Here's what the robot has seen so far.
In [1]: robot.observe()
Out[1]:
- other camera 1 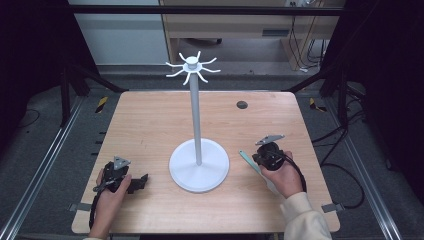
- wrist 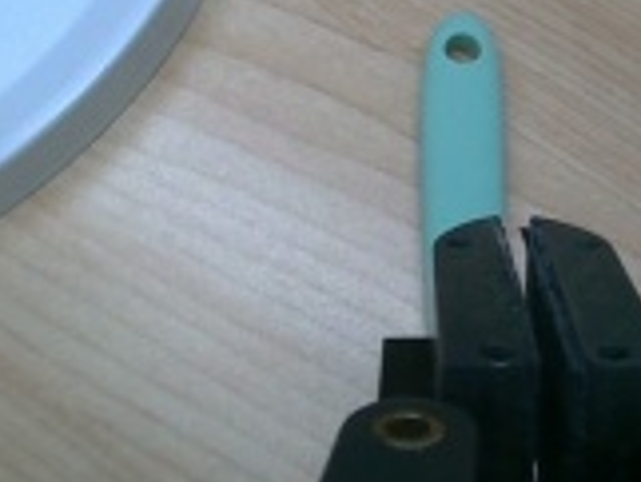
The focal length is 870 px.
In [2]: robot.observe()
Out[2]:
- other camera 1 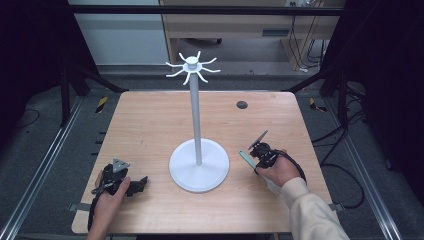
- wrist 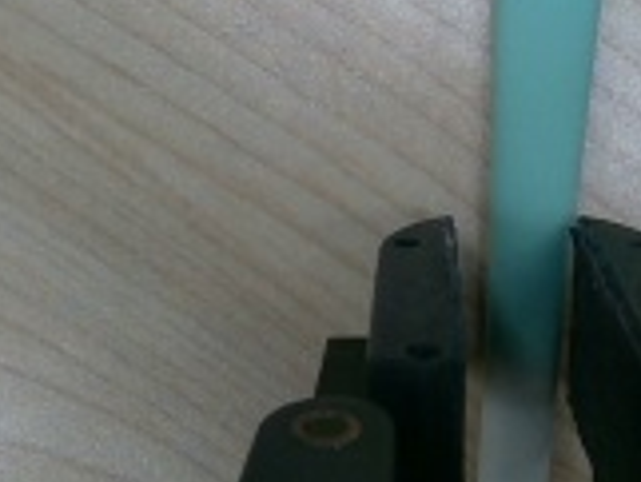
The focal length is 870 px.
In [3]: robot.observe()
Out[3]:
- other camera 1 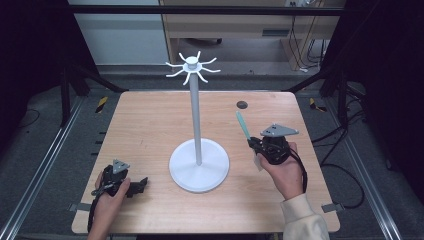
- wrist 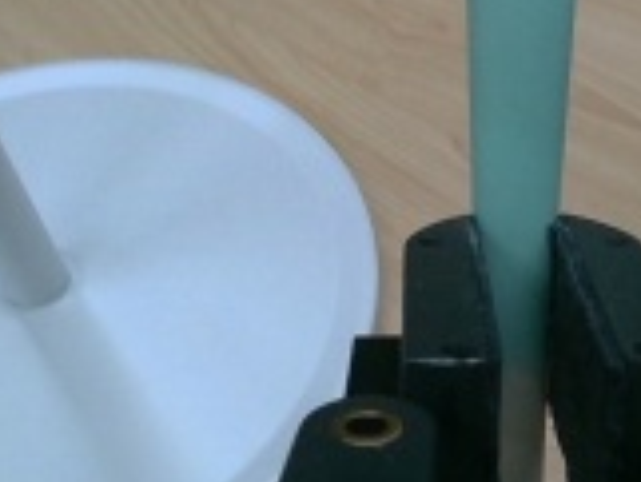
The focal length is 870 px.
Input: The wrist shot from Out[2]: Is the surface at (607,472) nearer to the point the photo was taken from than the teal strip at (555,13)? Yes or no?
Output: yes
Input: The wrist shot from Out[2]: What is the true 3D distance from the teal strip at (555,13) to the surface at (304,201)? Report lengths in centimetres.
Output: 4.0 cm or so.
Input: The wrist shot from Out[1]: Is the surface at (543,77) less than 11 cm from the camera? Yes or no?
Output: no
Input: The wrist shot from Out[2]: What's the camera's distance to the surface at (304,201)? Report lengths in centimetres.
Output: 11.5 cm, roughly.
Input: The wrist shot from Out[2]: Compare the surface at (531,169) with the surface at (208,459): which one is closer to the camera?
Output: That's the surface at (531,169).
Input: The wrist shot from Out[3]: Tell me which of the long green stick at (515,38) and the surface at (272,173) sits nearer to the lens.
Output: The long green stick at (515,38) is closer to the camera.
